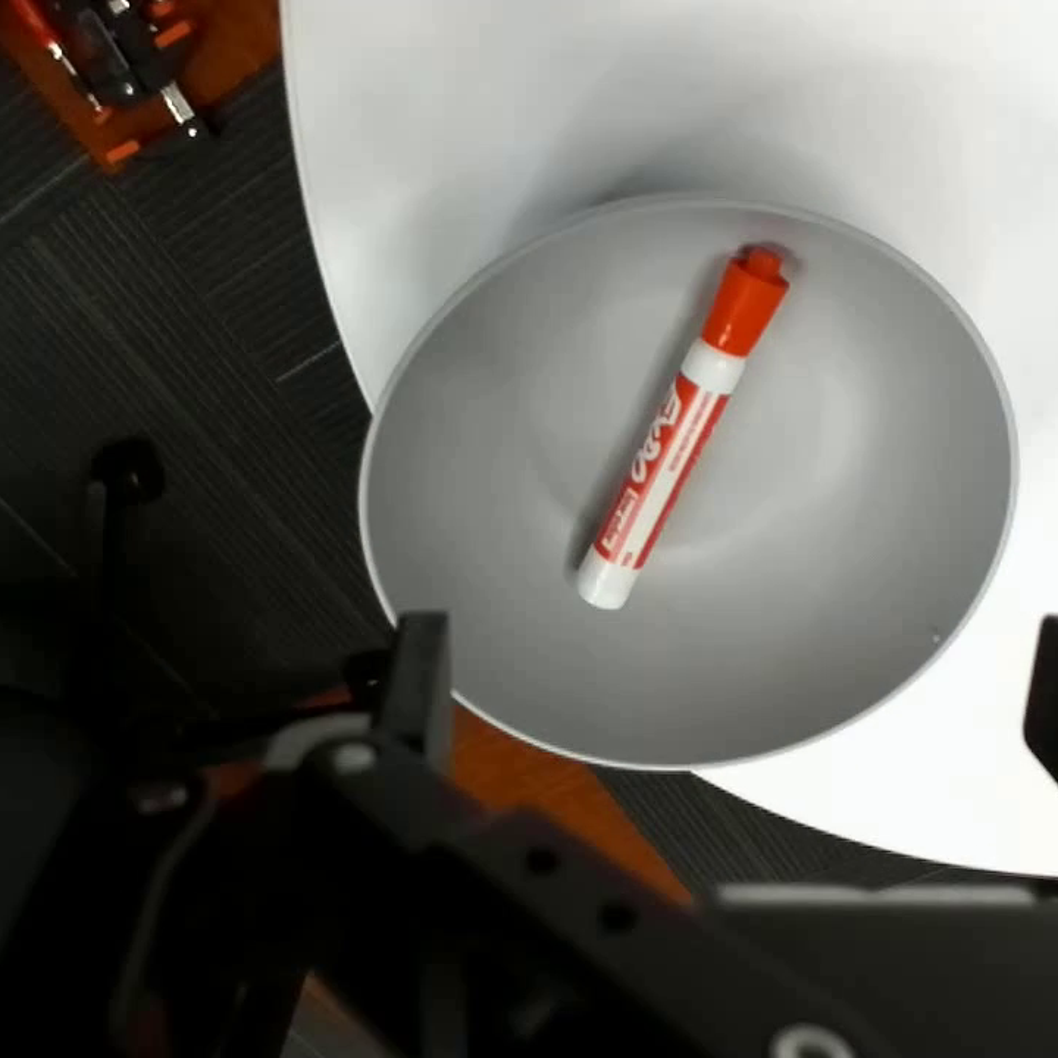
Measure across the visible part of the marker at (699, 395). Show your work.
Physical size ≈ 11.7 cm
Edge pixels: (596, 605), (771, 249)
Size in the image = √((771 - 596)² + (605 - 249)²) = 397 px
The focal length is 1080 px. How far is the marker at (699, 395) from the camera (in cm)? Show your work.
Distance = focal length × physical size / size in the image = 1080 × 11.7 / 397 = 31.8 cm
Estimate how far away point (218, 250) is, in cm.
105.8
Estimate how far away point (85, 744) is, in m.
0.831
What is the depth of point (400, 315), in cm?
31.6
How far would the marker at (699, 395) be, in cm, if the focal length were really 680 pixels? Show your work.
Distance = focal length × physical size / size in the image = 680 × 11.7 / 397 = 20.0 cm
